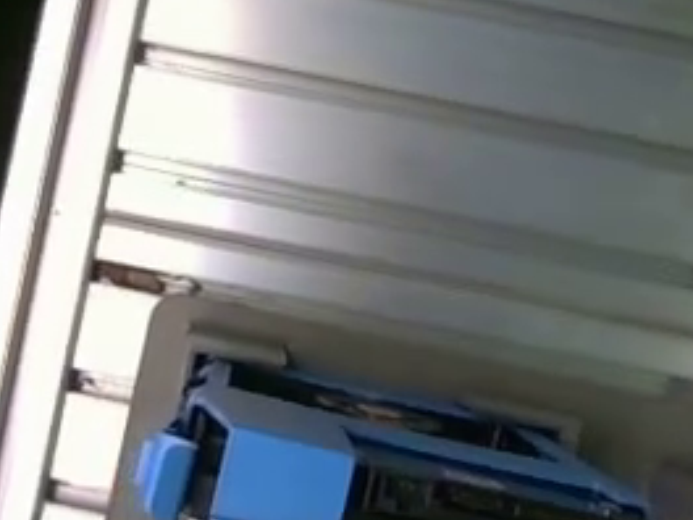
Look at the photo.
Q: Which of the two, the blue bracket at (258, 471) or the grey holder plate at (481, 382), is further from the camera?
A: The grey holder plate.
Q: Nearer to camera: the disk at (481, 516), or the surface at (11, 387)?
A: The disk at (481, 516).
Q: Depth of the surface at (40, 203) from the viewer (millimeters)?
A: Roughly 363 millimeters.
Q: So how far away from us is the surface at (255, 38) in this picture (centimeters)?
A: Roughly 36.9 centimeters.
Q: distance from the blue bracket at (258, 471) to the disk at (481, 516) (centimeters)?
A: Roughly 4.7 centimeters.
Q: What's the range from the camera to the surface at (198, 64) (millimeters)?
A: Roughly 369 millimeters.
